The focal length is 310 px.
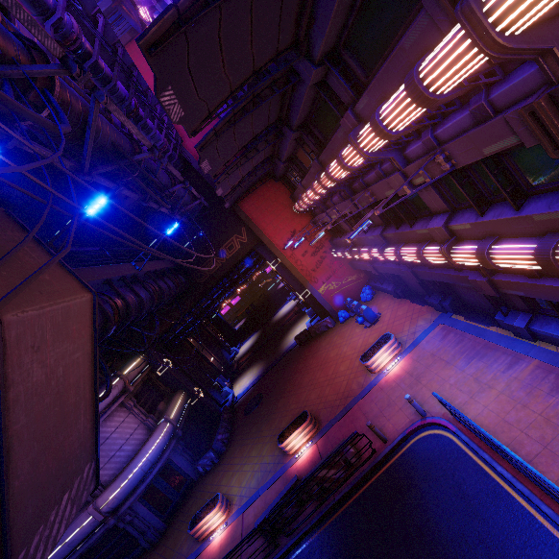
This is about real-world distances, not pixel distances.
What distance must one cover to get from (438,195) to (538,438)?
7494mm

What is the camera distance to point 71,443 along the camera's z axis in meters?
6.70

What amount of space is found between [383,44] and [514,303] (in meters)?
9.45

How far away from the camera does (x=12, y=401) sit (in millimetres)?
5024

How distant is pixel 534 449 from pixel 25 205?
28444 millimetres

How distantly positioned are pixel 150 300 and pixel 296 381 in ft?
39.0

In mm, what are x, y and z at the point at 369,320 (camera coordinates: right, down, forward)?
(6065, 2740, 20495)

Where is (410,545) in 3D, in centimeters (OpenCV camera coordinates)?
(380, 766, 879)

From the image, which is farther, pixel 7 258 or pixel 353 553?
pixel 353 553

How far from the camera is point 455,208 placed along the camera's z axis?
9.72 m

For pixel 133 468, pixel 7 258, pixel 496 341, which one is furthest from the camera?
pixel 133 468

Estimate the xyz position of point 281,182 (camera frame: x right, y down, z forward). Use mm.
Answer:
(229, -7564, 24057)

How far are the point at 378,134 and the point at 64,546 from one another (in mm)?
26220

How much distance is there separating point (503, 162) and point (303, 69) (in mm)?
6405

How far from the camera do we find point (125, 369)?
74.8 ft

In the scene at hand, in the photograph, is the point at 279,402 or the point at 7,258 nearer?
the point at 7,258

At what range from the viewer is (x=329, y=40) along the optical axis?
26.8 ft

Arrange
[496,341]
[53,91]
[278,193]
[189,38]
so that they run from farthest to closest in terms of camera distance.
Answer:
[278,193], [496,341], [53,91], [189,38]

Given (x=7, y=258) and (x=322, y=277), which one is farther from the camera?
(x=322, y=277)

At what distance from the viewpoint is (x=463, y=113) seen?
262 inches

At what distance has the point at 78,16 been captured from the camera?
10.3 m

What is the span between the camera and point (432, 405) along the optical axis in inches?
462

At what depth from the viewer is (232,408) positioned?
2755cm
